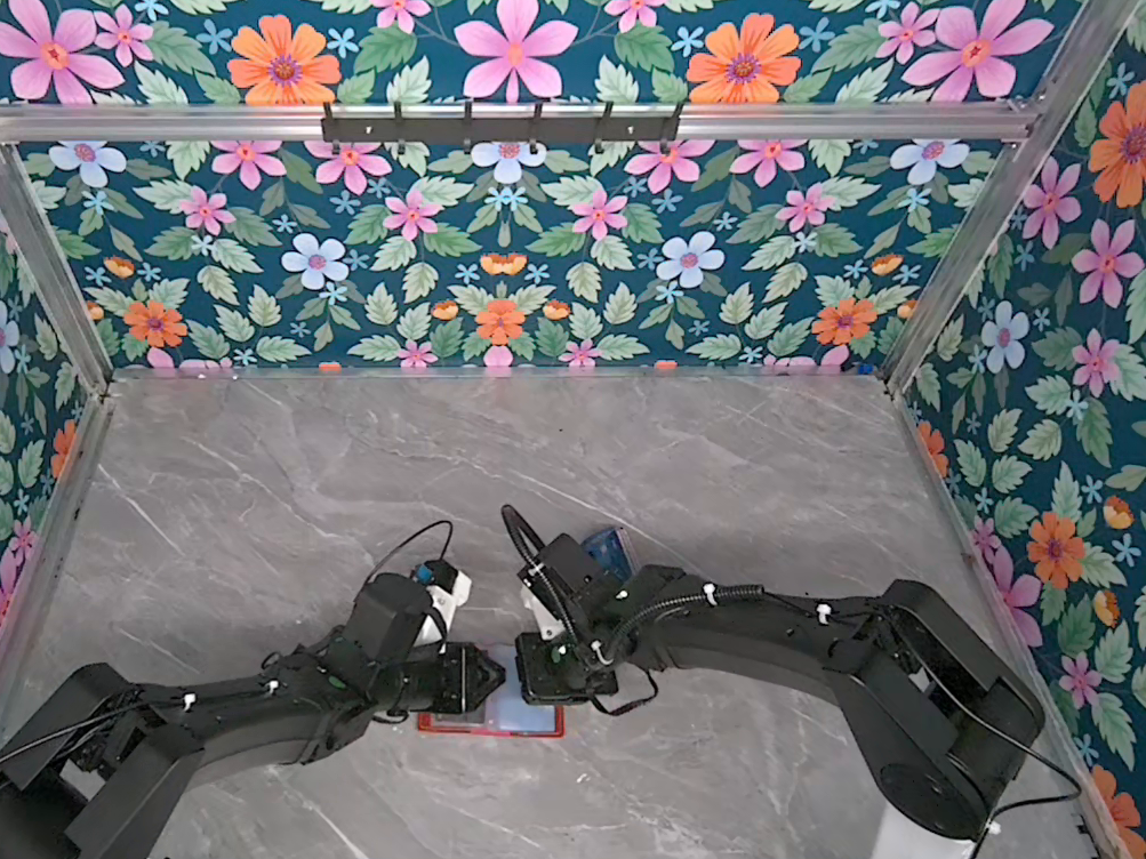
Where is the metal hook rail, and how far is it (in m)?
(607, 130), 0.932 m
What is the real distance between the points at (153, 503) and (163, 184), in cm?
40.3
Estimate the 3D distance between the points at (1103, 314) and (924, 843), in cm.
63.6
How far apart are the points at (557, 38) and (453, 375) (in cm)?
50.2
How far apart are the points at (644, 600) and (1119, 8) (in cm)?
76.9
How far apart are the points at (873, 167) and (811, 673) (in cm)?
73.8
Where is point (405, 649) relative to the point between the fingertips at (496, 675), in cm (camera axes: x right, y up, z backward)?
-8.7, 6.4, 15.2
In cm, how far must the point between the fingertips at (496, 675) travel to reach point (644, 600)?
26.1
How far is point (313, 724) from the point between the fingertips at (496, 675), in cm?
29.4
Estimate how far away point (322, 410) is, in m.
1.202
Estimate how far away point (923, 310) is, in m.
1.158
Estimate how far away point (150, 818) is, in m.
0.472
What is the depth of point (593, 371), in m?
1.255
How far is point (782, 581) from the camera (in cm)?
101.6
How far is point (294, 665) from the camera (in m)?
0.674
